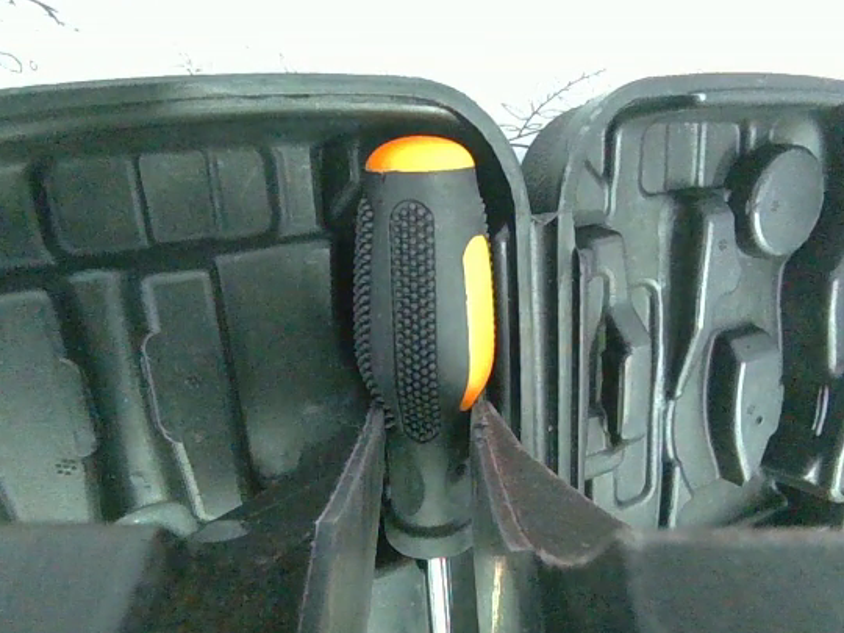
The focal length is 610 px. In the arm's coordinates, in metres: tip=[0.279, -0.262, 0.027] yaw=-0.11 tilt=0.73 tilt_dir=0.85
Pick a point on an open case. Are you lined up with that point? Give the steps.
Open case: at (91, 346)
Where the gripper would land, going straight down: (422, 415)
Error right in the picture ~ -0.068 m
Error up in the picture ~ 0.028 m
Picture right, in the arm's axes = (cos(yaw), sin(yaw)) = (cos(-0.11), sin(-0.11)) = (0.994, -0.110)
Picture up, in the arm's axes = (-sin(yaw), cos(yaw)) = (0.110, 0.994)
Move = error right * picture right + error up * picture up = -0.068 * (0.994, -0.110) + 0.028 * (0.110, 0.994) = (-0.065, 0.035) m
Target = tip + move = (0.279, -0.262) + (-0.065, 0.035) = (0.214, -0.227) m
Length of the move = sqrt((-0.065)**2 + 0.035**2) = 0.074 m
Lined up (within 0.02 m)? 0.074 >= 0.02, so no
